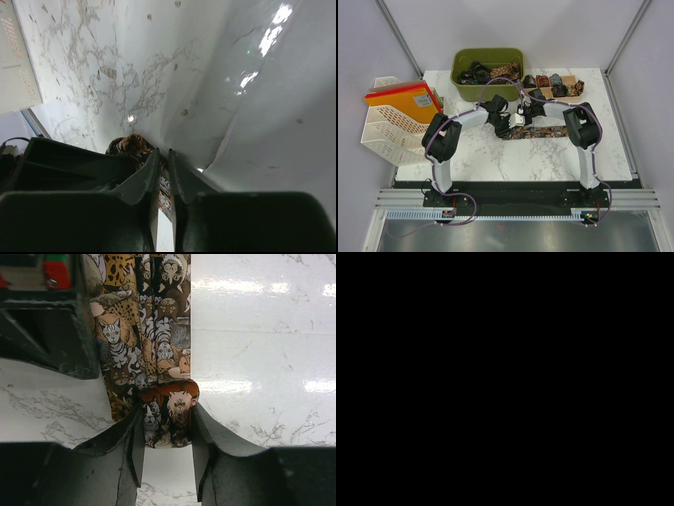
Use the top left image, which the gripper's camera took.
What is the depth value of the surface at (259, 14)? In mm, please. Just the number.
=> 79
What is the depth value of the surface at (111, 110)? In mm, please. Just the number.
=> 198
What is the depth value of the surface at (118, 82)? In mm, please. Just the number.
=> 170
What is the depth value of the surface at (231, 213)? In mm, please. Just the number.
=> 32
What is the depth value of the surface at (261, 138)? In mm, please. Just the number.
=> 97
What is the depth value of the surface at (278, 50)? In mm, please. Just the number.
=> 78
